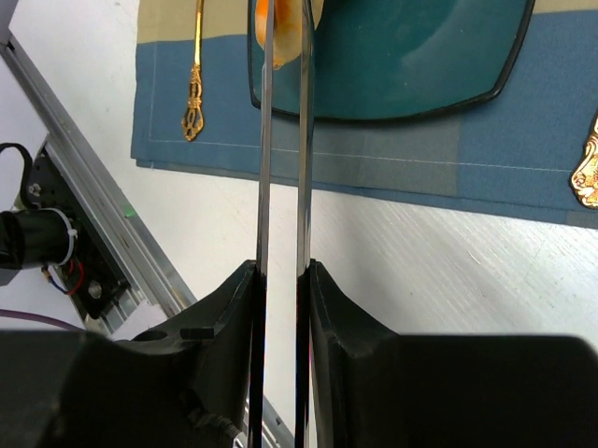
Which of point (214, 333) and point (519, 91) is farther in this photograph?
point (519, 91)

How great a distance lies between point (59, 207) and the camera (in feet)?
1.364

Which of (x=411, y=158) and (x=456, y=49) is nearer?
(x=456, y=49)

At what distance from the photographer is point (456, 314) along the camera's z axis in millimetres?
242

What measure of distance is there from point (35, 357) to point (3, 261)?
39.3 centimetres

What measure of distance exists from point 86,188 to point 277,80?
10.81 inches

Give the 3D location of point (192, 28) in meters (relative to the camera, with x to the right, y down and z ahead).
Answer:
(-0.094, -0.177, 0.319)

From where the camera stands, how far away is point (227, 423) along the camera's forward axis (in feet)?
0.291

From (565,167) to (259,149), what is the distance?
209mm

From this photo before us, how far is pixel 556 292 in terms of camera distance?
216 millimetres

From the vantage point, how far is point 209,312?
3.61 inches

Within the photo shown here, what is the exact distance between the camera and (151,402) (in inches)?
2.04

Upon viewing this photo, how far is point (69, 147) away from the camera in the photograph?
0.418 meters

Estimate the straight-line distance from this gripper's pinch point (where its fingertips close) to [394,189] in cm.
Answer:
13.3

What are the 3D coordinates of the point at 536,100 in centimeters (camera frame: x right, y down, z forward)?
(13.8, -7.5, 21.1)

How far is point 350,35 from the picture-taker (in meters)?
0.239

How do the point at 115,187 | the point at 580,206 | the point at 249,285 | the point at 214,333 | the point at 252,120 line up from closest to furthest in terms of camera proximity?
1. the point at 214,333
2. the point at 249,285
3. the point at 580,206
4. the point at 252,120
5. the point at 115,187

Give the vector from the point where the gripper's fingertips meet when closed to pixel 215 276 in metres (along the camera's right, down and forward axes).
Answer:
(-0.070, 0.026, 0.185)

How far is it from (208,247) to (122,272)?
0.125 meters

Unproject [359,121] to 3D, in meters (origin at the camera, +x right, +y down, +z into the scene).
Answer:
(0.040, -0.073, 0.246)

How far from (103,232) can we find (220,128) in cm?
19.5

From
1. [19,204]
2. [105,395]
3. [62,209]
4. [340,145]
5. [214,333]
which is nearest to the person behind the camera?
[105,395]

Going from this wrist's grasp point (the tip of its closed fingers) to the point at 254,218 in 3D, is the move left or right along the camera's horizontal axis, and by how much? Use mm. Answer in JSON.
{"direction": "left", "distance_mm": 31}

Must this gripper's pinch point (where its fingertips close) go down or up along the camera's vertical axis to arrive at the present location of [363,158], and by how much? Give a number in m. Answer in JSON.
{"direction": "up", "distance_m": 0.067}

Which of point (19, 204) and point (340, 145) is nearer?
point (340, 145)

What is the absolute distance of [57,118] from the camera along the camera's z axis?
425 mm

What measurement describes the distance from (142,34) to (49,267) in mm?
283
